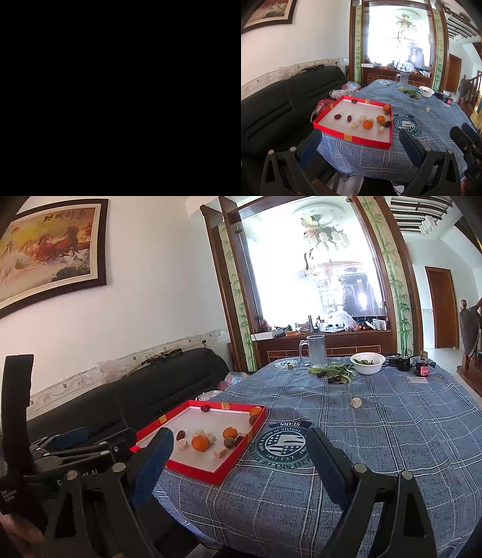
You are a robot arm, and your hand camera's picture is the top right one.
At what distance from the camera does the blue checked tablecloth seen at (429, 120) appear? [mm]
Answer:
approximately 364 millimeters
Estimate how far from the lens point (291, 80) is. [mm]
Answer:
approximately 757 millimeters
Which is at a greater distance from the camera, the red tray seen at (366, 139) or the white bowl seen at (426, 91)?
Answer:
the white bowl
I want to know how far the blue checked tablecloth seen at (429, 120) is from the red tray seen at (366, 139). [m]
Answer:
approximately 0.351 meters
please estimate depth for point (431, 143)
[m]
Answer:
approximately 0.239 meters
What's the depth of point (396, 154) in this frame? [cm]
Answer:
approximately 22.4 centimeters
